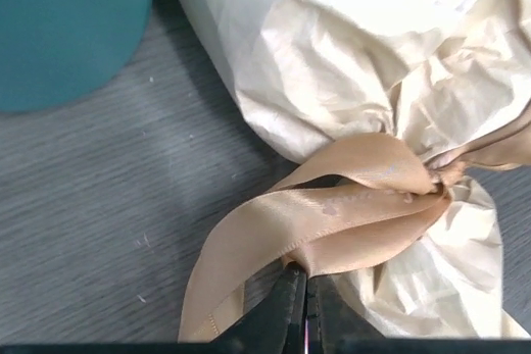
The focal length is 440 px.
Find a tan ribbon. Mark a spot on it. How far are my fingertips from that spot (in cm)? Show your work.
Where the fingertips would meet: pixel (303, 275), depth ≈ 14.9 cm
Tan ribbon: pixel (340, 228), depth ≈ 13.6 cm
Forward = object depth - fingertip depth = 13.6 - 14.9 = -1.3 cm
Right of the fingertips ≈ 1.2 cm
Down from the fingertips ≈ -1.6 cm
Straight-line distance = sqrt(forward^2 + right^2 + down^2) = sqrt((-1.3)^2 + 1.2^2 + (-1.6)^2) = 2.4 cm
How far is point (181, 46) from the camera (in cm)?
17.5
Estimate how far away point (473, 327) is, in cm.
15.1
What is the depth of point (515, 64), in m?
0.146
